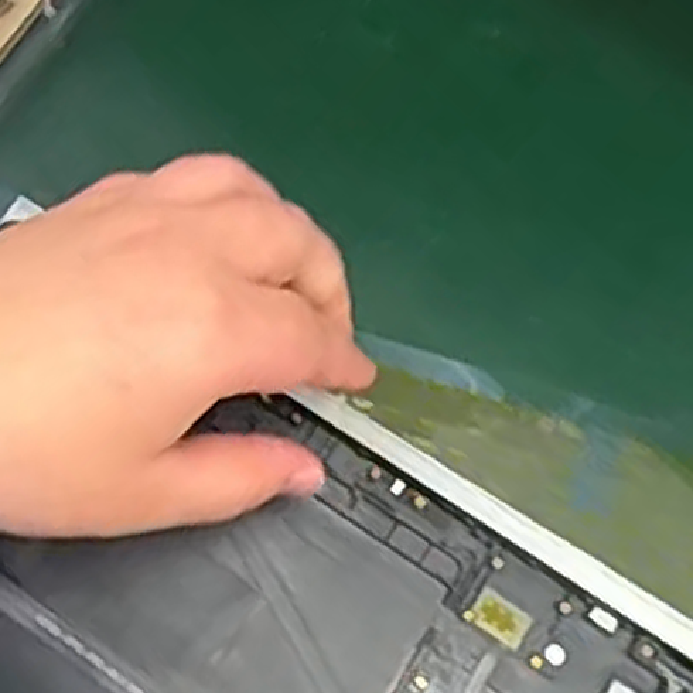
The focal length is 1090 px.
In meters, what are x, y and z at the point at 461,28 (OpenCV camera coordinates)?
(0.038, -0.105, 0.364)

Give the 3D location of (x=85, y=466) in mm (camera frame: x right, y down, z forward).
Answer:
(-55, 25, 227)

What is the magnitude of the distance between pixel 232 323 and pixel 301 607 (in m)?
0.109

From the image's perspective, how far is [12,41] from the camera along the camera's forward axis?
33.1 centimetres

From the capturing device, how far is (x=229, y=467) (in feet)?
0.847

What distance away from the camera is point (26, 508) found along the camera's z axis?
0.760ft

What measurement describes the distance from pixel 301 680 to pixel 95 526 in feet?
0.297

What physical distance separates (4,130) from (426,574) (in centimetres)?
18.7

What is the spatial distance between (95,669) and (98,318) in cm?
12.0

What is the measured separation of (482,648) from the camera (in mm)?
317

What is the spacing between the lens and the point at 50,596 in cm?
30.2

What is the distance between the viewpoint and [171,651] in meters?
0.303

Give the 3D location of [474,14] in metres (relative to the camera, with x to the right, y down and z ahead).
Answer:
(0.042, -0.111, 0.366)

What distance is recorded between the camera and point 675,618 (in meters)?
0.324

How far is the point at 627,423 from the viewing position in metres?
0.340

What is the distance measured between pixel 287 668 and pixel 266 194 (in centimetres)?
12.9

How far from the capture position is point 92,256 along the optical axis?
0.766 feet

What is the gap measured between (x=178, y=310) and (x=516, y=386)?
13.9cm
